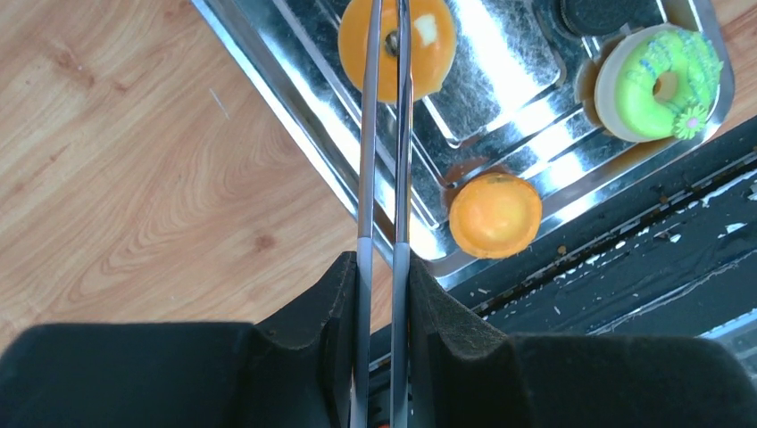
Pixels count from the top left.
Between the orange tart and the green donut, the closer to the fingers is the orange tart.
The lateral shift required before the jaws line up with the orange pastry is 7.4 cm to the right.
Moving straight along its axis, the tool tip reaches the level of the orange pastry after 8.9 cm.
